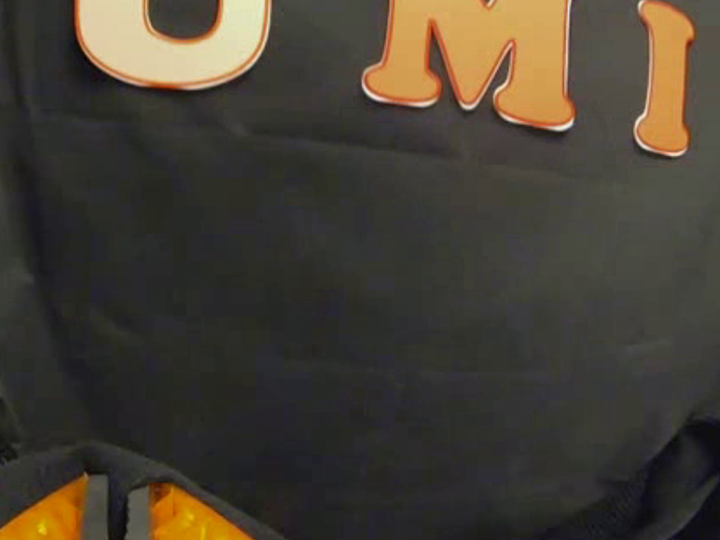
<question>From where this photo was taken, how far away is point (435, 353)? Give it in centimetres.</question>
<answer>Point (435, 353) sits about 92.6 centimetres away.</answer>
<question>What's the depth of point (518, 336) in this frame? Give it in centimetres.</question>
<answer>Looks like 95.0 centimetres.</answer>
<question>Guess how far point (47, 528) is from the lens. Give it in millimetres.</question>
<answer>Looks like 99 millimetres.</answer>
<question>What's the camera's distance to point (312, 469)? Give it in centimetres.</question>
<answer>Maybe 99.7 centimetres.</answer>
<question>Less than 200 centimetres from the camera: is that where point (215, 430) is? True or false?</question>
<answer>true</answer>
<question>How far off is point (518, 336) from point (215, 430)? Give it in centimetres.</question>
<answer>Just about 55.6 centimetres.</answer>
